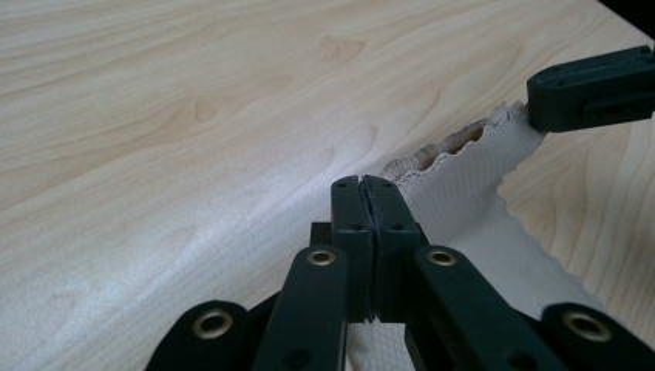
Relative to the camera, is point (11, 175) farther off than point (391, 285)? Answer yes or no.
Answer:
Yes
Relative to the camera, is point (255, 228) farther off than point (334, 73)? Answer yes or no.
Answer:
No
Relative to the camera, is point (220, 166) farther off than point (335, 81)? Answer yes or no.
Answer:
No
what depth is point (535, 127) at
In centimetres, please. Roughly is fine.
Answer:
15 cm.
